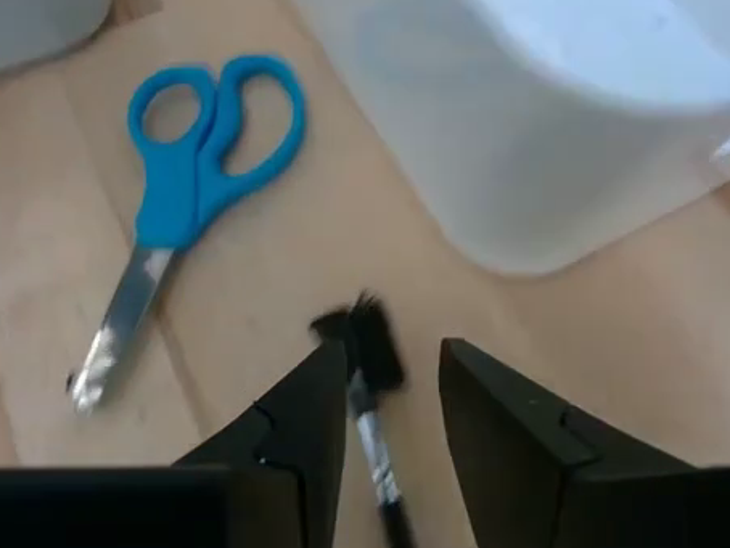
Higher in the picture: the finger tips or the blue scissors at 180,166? In the picture, the blue scissors at 180,166 appears higher than the finger tips.
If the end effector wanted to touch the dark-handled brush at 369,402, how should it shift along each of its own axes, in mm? Move 6 mm left, 21 mm down and 18 mm forward.
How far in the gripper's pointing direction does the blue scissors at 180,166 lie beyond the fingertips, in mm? About 66 mm along the axis.
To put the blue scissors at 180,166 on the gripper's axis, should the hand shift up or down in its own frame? In the gripper frame, pointing straight at the blue scissors at 180,166 requires the gripper to move up.
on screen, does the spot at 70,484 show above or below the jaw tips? The spot at 70,484 appears below the jaw tips in the image.
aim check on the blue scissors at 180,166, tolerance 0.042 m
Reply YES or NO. NO
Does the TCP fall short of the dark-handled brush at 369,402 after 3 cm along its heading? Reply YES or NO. NO
